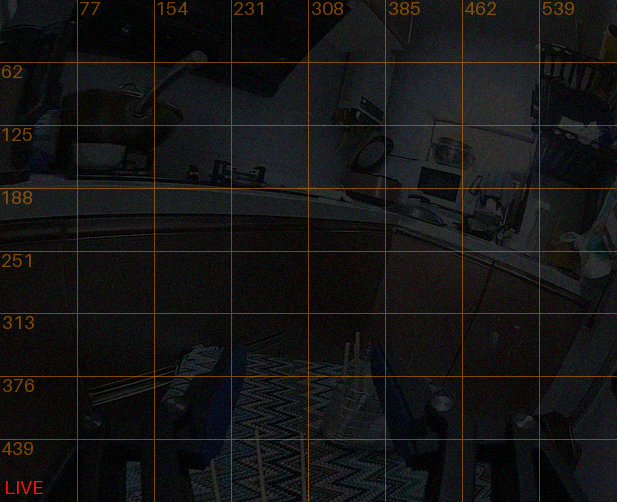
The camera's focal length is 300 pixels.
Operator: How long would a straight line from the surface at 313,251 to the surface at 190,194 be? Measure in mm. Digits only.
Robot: 422
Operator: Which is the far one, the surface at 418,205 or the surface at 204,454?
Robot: surface at 418,205
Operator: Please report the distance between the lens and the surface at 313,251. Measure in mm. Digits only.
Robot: 825
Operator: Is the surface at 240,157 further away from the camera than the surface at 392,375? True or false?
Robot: true
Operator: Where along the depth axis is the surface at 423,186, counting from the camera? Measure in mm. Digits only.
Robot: 1638
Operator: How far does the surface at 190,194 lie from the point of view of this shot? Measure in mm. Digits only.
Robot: 478
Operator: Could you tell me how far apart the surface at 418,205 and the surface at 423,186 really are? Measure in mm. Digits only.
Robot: 441
